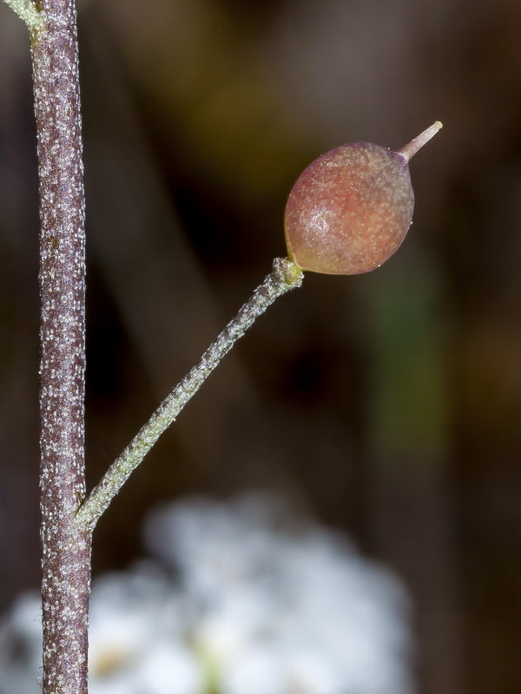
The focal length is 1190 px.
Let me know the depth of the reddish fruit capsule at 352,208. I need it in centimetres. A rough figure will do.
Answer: 3
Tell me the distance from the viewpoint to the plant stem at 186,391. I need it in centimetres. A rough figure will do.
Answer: 4
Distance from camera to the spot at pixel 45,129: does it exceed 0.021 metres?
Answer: Yep.
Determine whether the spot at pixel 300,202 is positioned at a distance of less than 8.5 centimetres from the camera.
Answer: Yep.
